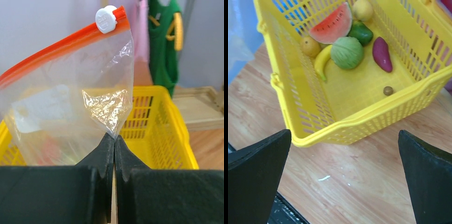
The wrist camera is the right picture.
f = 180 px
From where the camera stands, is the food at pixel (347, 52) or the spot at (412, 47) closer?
the spot at (412, 47)
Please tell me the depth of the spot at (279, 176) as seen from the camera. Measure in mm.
132 mm
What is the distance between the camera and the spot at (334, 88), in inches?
22.8 in
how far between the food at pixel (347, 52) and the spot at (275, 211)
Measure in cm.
48.8 cm
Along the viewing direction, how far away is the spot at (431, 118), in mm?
461 mm
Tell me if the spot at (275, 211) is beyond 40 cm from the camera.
yes
